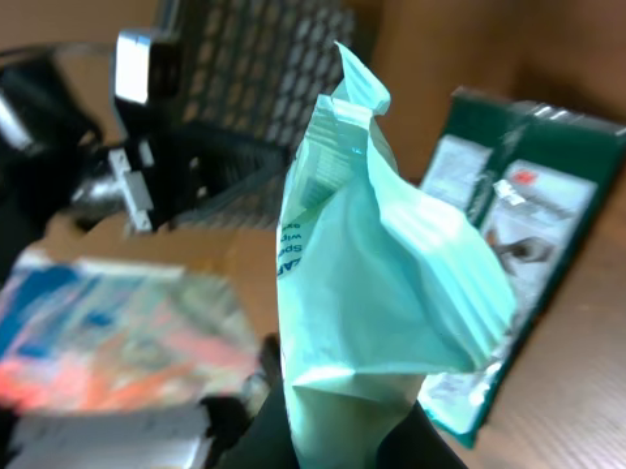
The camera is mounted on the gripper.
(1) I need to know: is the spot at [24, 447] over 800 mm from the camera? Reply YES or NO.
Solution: NO
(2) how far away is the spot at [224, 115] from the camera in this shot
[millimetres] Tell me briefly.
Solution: 558 mm, roughly.
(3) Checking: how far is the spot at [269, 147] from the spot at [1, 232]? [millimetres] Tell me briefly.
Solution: ~202 mm
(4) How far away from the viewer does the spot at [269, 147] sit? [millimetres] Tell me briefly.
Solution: About 298 mm from the camera.
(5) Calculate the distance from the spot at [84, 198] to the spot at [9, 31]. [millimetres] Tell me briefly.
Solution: 642 mm
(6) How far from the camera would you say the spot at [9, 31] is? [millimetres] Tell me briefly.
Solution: Roughly 754 mm from the viewpoint.
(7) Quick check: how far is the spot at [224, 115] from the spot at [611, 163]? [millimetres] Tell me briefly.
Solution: Estimated: 437 mm.
